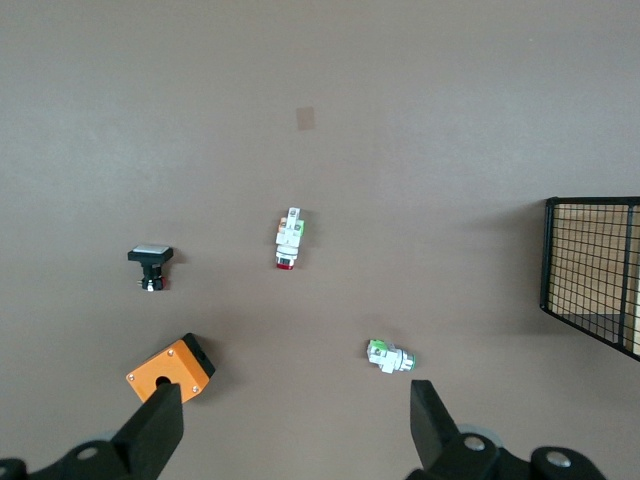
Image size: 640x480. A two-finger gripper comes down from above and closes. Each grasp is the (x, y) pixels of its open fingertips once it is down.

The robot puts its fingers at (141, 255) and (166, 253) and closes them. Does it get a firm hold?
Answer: No

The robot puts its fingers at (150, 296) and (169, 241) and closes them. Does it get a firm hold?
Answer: Yes

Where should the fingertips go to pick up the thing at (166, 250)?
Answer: [[124, 263], [185, 261]]

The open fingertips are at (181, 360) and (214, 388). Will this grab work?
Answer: No

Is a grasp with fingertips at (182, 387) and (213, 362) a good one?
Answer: Yes

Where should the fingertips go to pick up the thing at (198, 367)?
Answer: [[150, 339], [180, 384]]

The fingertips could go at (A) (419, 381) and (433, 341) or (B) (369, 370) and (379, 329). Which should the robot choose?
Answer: B

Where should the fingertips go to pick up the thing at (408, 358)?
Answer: [[360, 343], [420, 359]]

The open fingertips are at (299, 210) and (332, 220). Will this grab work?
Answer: No

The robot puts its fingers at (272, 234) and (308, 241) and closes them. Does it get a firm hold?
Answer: Yes

